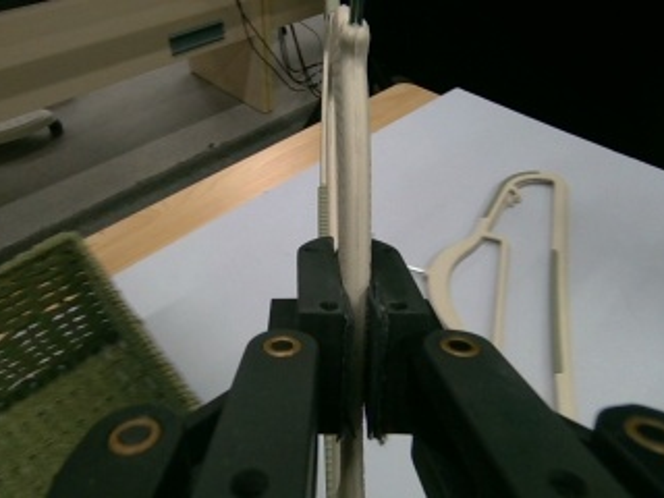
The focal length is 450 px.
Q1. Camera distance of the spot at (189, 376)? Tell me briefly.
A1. Depth: 37 cm.

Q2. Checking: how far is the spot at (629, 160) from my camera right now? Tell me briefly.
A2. 60 cm, roughly.

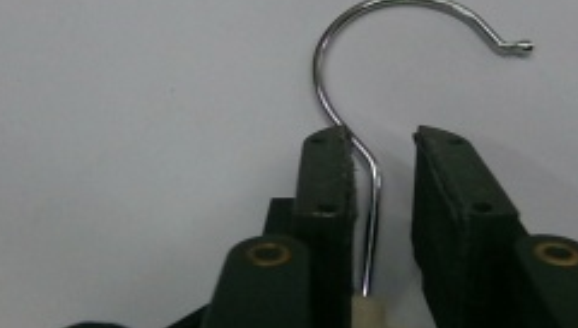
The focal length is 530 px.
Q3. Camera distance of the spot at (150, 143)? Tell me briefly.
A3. Depth: 14 cm.

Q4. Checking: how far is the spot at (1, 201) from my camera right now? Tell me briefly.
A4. 15 cm, roughly.

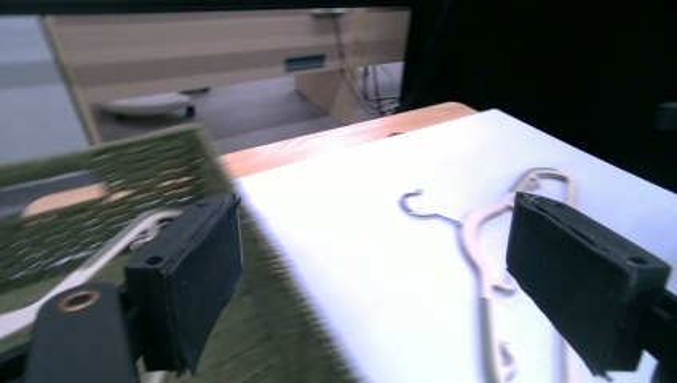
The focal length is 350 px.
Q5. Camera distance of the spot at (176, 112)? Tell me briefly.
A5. Depth: 185 cm.

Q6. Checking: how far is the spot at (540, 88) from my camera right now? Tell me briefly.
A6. 111 cm, roughly.

